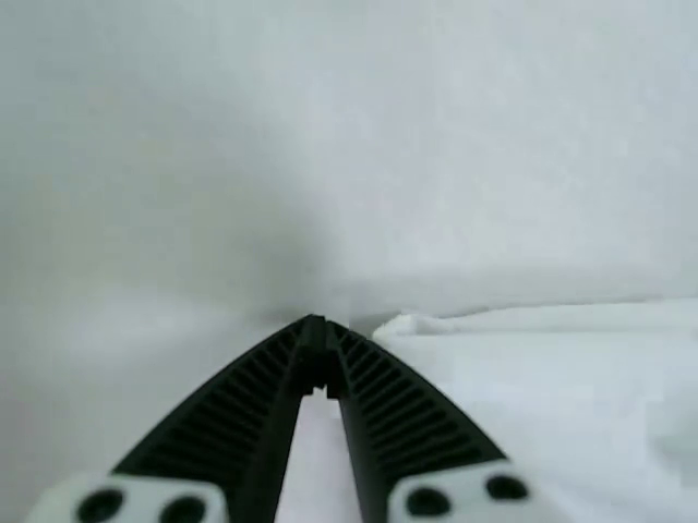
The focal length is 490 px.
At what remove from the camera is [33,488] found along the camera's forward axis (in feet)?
0.45

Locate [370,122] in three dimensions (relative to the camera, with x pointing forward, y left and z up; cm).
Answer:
(11.8, -0.5, 3.3)

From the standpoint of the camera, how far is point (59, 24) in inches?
4.18

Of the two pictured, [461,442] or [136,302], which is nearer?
[461,442]

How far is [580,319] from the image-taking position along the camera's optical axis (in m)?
0.14

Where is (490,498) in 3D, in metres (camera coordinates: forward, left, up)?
(0.074, -0.021, -0.036)

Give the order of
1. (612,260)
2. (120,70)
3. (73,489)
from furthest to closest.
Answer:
(612,260), (120,70), (73,489)

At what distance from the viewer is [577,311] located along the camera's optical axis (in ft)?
0.45

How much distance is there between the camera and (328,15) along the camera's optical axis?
108 millimetres

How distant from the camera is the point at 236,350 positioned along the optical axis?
0.435 ft

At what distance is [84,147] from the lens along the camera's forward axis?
0.12 metres

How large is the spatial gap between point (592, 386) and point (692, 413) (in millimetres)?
32

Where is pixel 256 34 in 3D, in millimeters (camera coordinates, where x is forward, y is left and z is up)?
(109, 20, 50)

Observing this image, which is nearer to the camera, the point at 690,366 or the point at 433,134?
the point at 433,134

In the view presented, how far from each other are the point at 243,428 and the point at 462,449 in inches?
1.56

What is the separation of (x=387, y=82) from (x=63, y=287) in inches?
3.71

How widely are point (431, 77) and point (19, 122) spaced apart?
0.09 m

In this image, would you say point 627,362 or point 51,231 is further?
point 627,362

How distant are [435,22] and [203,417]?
9.7 centimetres

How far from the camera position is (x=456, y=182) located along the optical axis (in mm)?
124

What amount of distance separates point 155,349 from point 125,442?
3.0 cm

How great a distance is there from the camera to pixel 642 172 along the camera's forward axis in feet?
0.41

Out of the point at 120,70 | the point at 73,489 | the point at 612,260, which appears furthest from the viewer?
the point at 612,260
